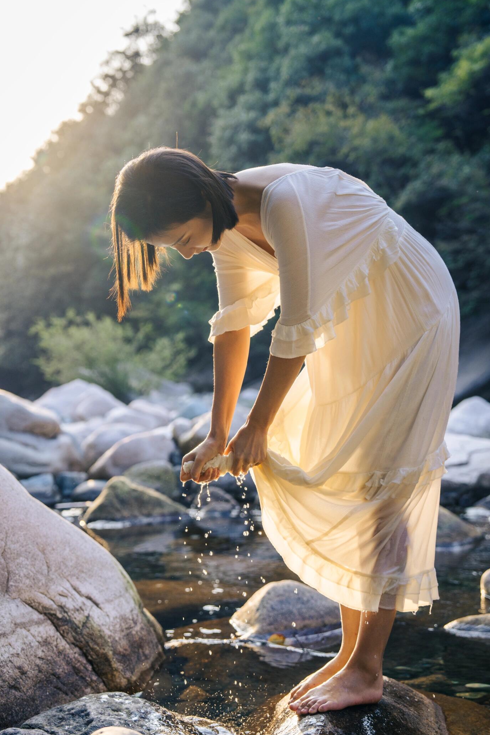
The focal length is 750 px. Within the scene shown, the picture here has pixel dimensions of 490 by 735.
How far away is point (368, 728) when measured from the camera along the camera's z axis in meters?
2.47

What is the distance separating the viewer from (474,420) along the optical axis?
9759mm

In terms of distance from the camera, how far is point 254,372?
68.1 feet

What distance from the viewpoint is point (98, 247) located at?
27.4 metres

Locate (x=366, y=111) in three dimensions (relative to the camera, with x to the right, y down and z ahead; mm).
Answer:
(3205, -6715, 19738)

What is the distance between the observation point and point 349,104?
1982cm

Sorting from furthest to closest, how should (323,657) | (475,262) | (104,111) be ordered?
(104,111), (475,262), (323,657)

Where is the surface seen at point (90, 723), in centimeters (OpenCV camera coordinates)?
(-50, 115, 238)

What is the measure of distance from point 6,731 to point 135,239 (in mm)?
1598

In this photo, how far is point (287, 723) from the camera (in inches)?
100

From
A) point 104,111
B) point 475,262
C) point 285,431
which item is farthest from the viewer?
point 104,111

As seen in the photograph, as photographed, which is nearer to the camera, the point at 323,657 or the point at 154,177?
the point at 154,177

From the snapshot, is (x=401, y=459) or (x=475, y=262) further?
(x=475, y=262)

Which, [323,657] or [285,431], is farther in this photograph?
[323,657]

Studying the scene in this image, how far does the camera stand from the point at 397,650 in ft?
11.7

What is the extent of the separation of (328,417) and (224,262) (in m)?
0.69

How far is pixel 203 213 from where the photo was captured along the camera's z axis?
92.6 inches

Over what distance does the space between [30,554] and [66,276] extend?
2758 centimetres

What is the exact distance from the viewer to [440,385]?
251cm

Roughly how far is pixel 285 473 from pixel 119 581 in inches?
52.9

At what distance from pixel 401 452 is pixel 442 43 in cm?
1979

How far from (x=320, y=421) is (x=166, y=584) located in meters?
2.67

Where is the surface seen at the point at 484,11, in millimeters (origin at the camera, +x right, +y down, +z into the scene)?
(5921, -8790, 18619)
